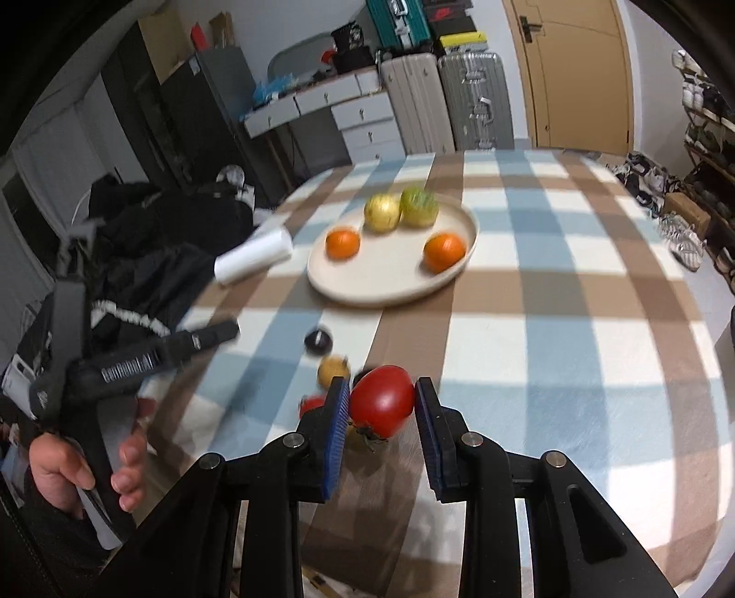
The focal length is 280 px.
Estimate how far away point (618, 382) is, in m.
0.15
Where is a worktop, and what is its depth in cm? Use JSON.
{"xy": [574, 284], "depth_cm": 21.7}
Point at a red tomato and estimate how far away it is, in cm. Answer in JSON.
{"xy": [382, 401], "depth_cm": 10.4}
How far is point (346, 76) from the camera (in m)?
1.33
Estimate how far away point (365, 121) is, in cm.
155.6
